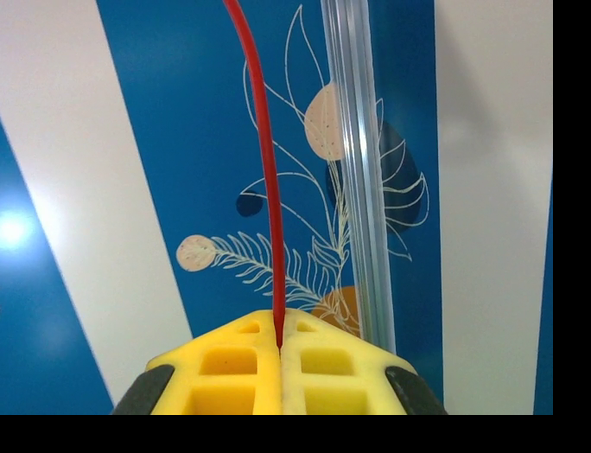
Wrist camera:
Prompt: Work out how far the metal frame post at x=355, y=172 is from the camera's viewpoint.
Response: around 18.2 in

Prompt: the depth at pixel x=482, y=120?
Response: around 11.3 in

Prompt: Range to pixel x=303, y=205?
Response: around 18.5 in

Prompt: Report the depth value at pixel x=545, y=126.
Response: around 9.5 in

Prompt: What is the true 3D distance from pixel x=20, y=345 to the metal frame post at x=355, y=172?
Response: around 18.6 in

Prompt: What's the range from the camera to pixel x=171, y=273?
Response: around 17.3 in

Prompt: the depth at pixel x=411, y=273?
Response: around 17.3 in

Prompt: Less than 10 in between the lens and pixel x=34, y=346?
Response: no

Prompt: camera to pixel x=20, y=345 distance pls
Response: around 16.1 in

